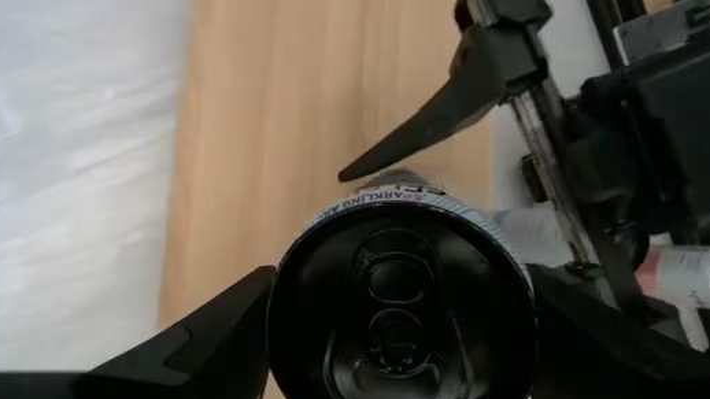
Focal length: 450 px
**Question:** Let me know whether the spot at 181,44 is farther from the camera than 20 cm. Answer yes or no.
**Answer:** Yes

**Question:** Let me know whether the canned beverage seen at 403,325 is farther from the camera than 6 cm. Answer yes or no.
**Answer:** Yes

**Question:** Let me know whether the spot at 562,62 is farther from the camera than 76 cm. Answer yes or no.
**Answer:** No

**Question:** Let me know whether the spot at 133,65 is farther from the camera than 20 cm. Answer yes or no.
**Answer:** Yes

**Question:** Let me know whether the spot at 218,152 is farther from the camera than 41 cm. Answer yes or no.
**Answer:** No

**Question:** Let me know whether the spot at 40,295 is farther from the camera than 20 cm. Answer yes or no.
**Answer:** Yes

